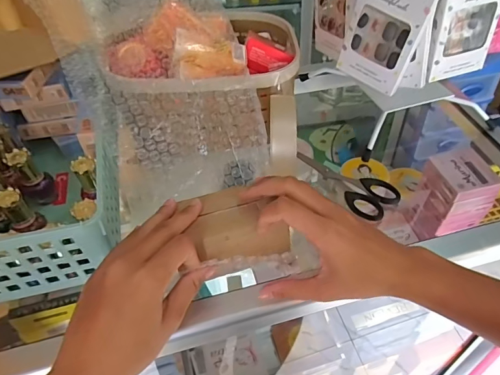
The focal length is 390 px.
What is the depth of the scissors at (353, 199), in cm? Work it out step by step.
Edges: (298, 158), (399, 193)
Physical span parallel to the image plane ≈ 12.2 cm
Span in the image = sqrt((399 - 298)^2 + (193 - 158)^2) = 107 px
Depth = focal length * physical span / span in the image = 390 * 12.2 / 107 = 44.5 cm
